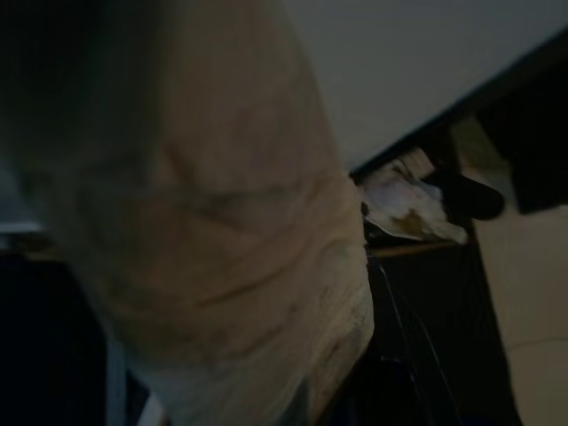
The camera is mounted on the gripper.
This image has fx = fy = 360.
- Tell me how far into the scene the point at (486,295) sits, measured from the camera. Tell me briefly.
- 34.4 inches from the camera.
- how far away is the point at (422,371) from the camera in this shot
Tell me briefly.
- Approximately 2.5 inches.
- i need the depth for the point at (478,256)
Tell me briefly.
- Roughly 35.1 inches.
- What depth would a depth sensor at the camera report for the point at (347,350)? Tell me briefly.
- Its depth is about 2.6 inches.
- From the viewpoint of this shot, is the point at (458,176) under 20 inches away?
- No.
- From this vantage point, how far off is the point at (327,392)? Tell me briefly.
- Depth: 2.5 inches.
